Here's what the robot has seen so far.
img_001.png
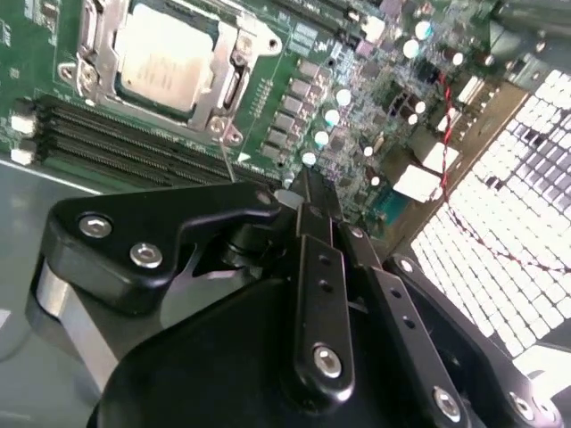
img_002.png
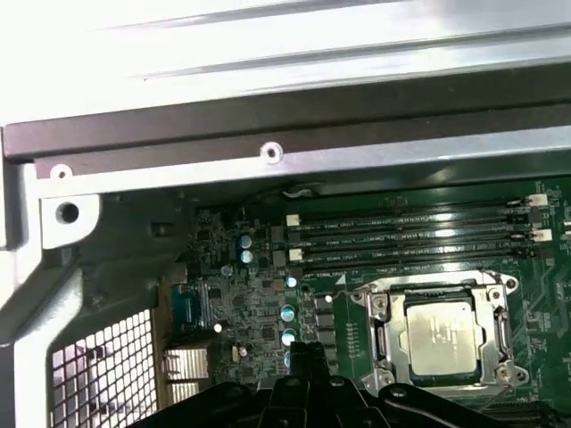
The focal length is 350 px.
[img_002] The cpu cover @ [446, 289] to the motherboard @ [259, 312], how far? roughly 117 mm
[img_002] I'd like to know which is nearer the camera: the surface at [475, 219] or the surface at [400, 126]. the surface at [400, 126]
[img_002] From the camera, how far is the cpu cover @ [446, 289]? roughly 215 mm
